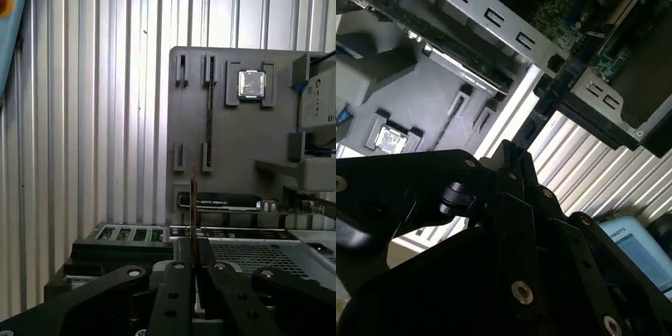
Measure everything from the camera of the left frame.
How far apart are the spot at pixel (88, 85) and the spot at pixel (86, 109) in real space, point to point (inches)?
1.2 in
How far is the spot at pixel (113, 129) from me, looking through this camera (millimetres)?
365 mm
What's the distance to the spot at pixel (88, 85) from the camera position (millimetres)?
360 mm
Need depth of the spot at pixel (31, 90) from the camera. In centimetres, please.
35.9 cm
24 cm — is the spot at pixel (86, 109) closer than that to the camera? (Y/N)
N
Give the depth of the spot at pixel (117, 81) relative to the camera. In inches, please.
14.2 in
